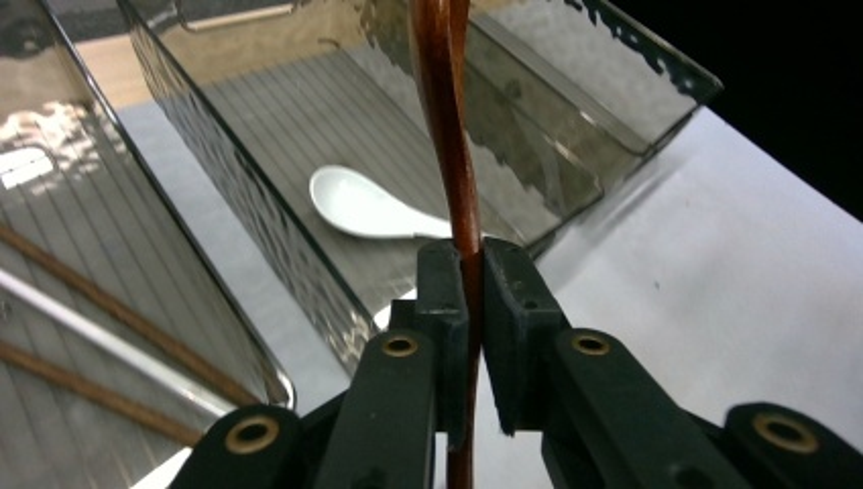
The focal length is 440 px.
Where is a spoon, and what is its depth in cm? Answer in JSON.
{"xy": [361, 208], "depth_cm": 26.4}
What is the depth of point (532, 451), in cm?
23.1
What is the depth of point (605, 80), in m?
0.405
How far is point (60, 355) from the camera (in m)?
0.198
